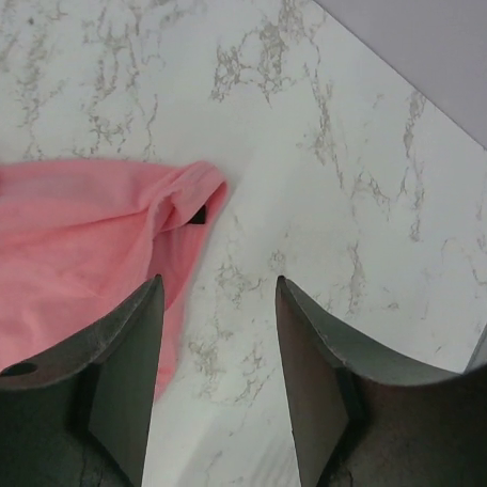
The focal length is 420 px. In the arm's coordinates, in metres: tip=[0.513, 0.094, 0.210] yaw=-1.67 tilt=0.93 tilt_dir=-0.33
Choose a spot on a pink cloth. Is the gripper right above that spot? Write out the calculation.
Pink cloth: pixel (11, 256)
Where the gripper would land: (147, 265)
Offset right in the image ≈ -0.100 m
Offset up in the image ≈ 0.008 m
Image right, in the arm's axes = (cos(yaw), sin(yaw)) = (cos(-1.67), sin(-1.67)) = (-0.099, -0.995)
Image up, in the arm's axes = (-sin(yaw), cos(yaw)) = (0.995, -0.099)
Move = offset right × image right + offset up × image up = -0.100 × (-0.099, -0.995) + 0.008 × (0.995, -0.099) = (0.018, 0.099) m
Goal = tip + move = (0.513, 0.094) + (0.018, 0.099) = (0.531, 0.193) m
Length of the move = √(0.018² + 0.099²) = 0.101 m
Lined up (within 0.02 m)? 0.101 ≥ 0.02, so no
